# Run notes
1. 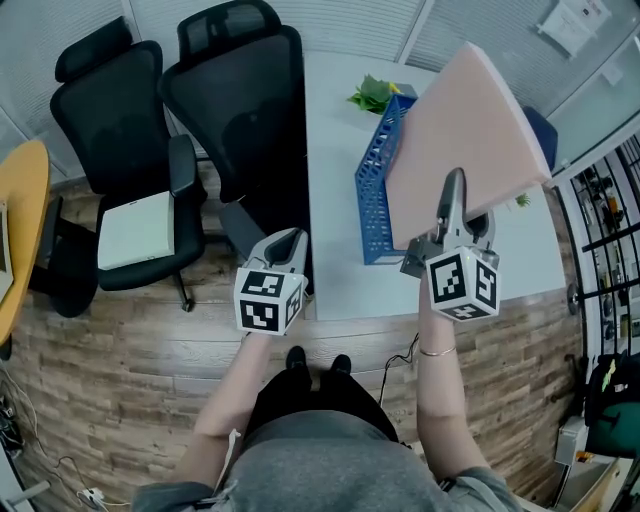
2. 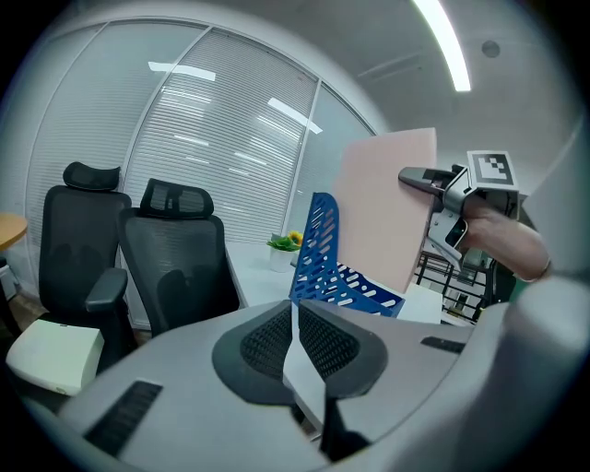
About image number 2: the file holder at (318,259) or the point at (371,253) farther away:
the file holder at (318,259)
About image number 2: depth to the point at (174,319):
39 cm
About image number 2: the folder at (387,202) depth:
22 cm
